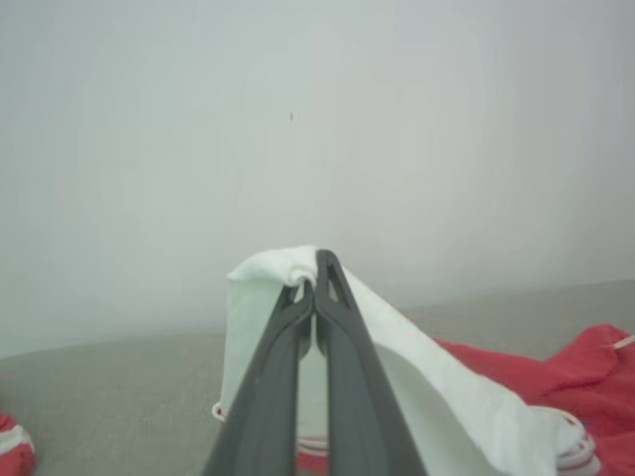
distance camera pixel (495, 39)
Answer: about 50.2 cm
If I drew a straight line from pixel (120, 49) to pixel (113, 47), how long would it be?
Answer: about 0.8 cm
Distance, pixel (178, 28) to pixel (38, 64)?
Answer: about 18.2 cm
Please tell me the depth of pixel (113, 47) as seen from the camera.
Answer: about 40.1 cm
